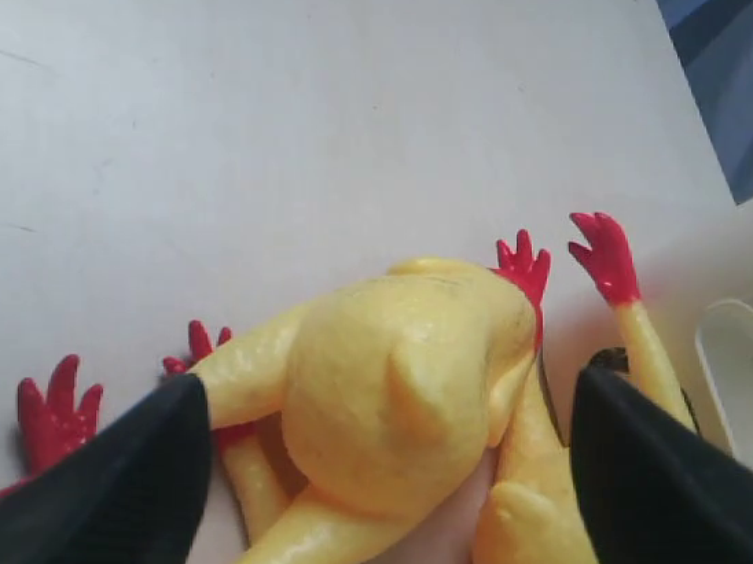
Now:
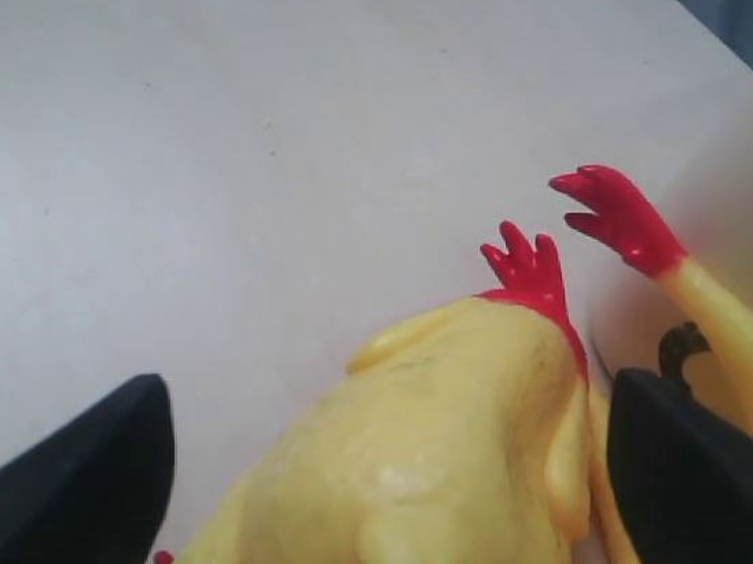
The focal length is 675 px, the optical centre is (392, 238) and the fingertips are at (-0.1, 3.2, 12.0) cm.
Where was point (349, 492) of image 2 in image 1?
[395, 324]
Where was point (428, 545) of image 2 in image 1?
[436, 366]
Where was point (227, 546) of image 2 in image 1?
[288, 335]
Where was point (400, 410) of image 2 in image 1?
[435, 298]
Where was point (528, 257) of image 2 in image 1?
[528, 261]
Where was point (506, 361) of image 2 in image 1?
[500, 307]
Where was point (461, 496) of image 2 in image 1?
[460, 353]
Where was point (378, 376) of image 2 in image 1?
[419, 278]
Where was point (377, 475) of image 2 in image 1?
[414, 322]
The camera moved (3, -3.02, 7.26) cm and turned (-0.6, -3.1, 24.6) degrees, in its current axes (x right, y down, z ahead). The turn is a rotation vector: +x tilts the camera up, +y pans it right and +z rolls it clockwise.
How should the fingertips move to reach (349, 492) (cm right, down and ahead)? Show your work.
Match in image 1: (395, 324)
Lens distortion: small
With the camera's turn undone = (395, 324) rotated by (0.6, 3.1, -24.6) degrees = (465, 300)
Parallax in y = 300 - 492 = -192 px
Pixels from centre = 300 - 238 = 62 px
Depth = (focal length × move down - pixels from centre × move ahead) / parallax = (675 × (-3.02) - 62 × 7.26) / (-192) = (-2038.5 - 450.12) / (-192) = -2488.62 / (-192) = 13.0 cm
Right of the camera = (x - centre x) × depth / focal length = (349 - 392) × 13.0 / 675 = -0.8 cm
Down from the camera = (y - centre y) × depth / focal length = (492 - 238) × 13.0 / 675 = 4.9 cm
From the fingertips = (right, down, depth) - fingertips = (-0.8, 4.9, 13.0) - (-0.1, 3.2, 12.0) = (-0.7, 1.7, 1.0) cm
Would closing now pinch that exact spot? no
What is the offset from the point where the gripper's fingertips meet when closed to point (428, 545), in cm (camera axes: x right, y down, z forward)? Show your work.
Match in image 1: (436, 366)
Lens distortion: small
With the camera's turn undone = (436, 366) rotated by (0.6, 3.1, -24.6) degrees = (520, 322)
Parallax in y = 322 - 545 = -223 px
Pixels from centre = 322 - 238 = 84 px
Depth = (focal length × move down - pixels from centre × move ahead) / parallax = (675 × (-3.02) - 84 × 7.26) / (-223) = (-2038.5 - 609.84) / (-223) = -2648.34 / (-223) = 11.9 cm
Right of the camera = (x - centre x) × depth / focal length = (428 - 392) × 11.9 / 675 = 0.6 cm
Down from the camera = (y - centre y) × depth / focal length = (545 - 238) × 11.9 / 675 = 5.4 cm
From the fingertips = (right, down, depth) - fingertips = (0.6, 5.4, 11.9) - (-0.1, 3.2, 12.0) = (0.7, 2.2, -0.1) cm
Would closing now pinch that exact spot? no
